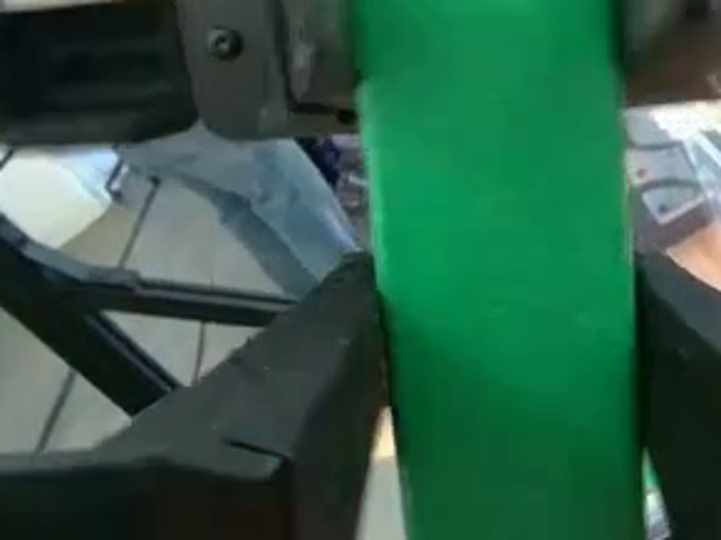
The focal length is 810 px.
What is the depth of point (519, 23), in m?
0.090
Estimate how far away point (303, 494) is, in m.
0.064
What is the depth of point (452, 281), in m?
0.094
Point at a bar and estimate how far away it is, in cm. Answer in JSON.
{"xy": [486, 159], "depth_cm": 9.2}
